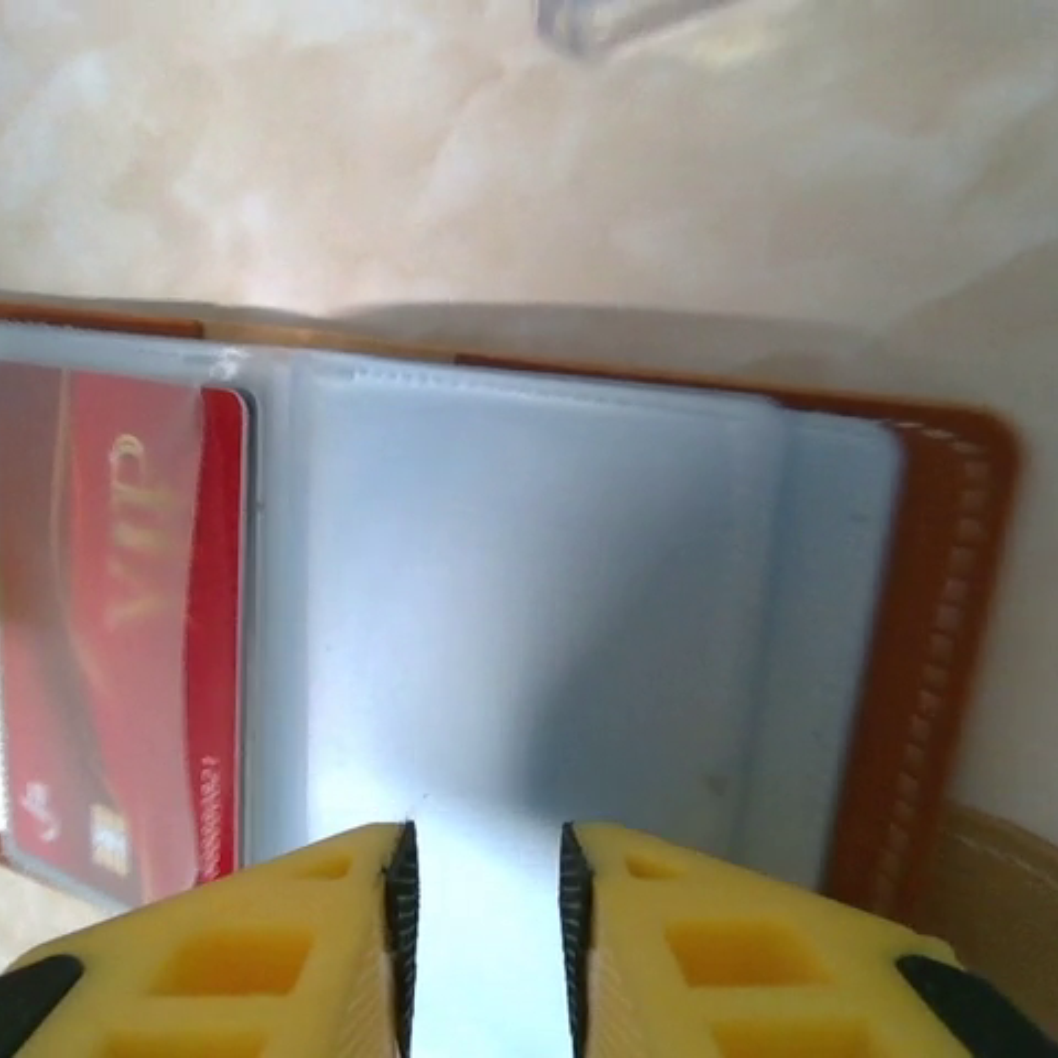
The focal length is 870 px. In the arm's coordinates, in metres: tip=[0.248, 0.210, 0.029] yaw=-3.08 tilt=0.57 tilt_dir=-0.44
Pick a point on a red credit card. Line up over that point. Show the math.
Red credit card: pixel (120, 490)
Spot straight below the gripper: (548, 808)
Offset right in the image ≈ -0.067 m
Offset up in the image ≈ 0.035 m
Image right, in the arm's axes = (cos(yaw), sin(yaw)) = (cos(-3.08), sin(-3.08)) = (-0.998, -0.062)
Image up, in the arm's axes = (-sin(yaw), cos(yaw)) = (0.062, -0.998)
Move = offset right × image right + offset up × image up = -0.067 × (-0.998, -0.062) + 0.035 × (0.062, -0.998) = (0.069, -0.031) m
Target = tip + move = (0.248, 0.210) + (0.069, -0.031) = (0.317, 0.179) m
Distance to move = √(0.069² + (-0.031)²) = 0.076 m
Lined up to begin with (within 0.02 m)? 0.076 ≥ 0.02, so no
